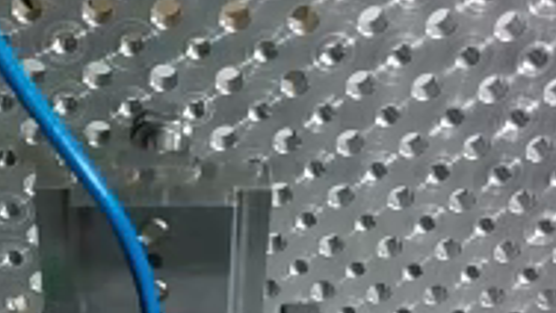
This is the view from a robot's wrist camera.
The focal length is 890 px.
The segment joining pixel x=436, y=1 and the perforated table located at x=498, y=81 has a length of 3.5 cm.
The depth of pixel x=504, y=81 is 28.6 cm.
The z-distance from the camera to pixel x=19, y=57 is 26.3 cm.
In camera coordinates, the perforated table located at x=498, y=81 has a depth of 28.7 cm.
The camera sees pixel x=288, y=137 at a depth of 28.8 cm.
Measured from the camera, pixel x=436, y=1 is 27.0 cm away.
